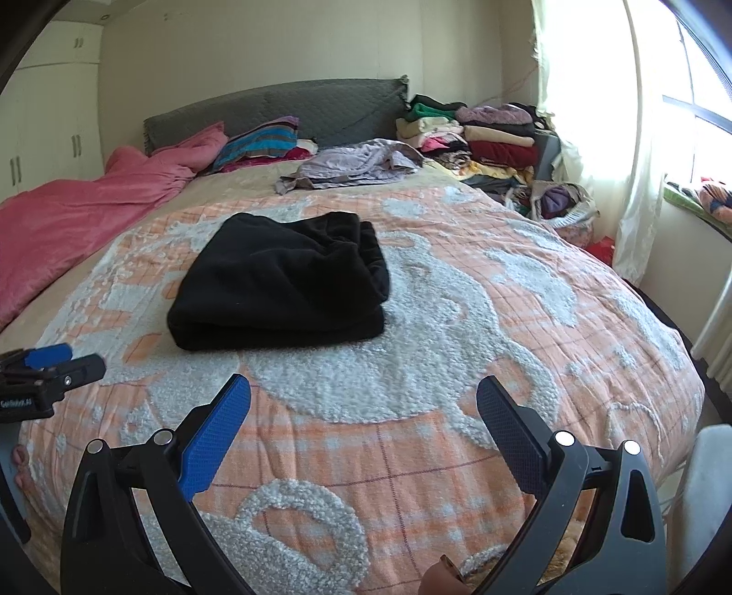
does the point at (356, 486) exceed 10 in in distance from the camera
Write 1 for yes and 0 for no. 0
Depth check: which is nearer the camera, the point at (200, 320) or the point at (150, 142)? point at (200, 320)
What's the z-distance of the point at (421, 159) from the camera? Report lengths in inches. 33.9
what is distance of the point at (560, 170) to the camera
Report lengths in inches. 53.8
What's the depth of the point at (419, 404) in this frame? Report lengths in inches. 7.3
